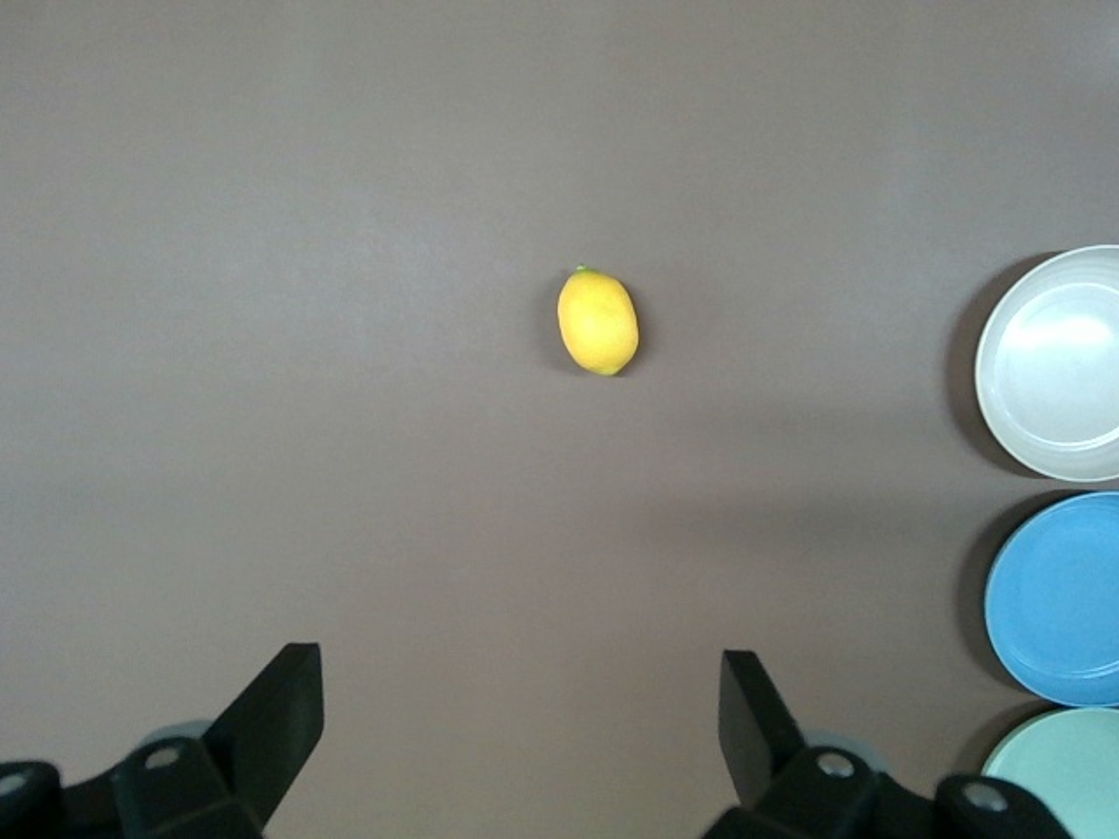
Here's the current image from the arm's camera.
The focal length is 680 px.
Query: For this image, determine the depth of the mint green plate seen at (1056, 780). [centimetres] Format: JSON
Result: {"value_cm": 60.9}
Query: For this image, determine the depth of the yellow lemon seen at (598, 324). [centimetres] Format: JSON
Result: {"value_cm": 53.7}
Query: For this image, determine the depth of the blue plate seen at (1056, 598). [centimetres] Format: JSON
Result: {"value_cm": 59.7}
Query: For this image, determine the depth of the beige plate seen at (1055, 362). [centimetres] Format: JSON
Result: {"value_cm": 56.9}
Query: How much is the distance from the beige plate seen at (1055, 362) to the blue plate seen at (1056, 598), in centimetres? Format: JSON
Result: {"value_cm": 21.0}
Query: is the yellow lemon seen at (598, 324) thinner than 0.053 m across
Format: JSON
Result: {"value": false}
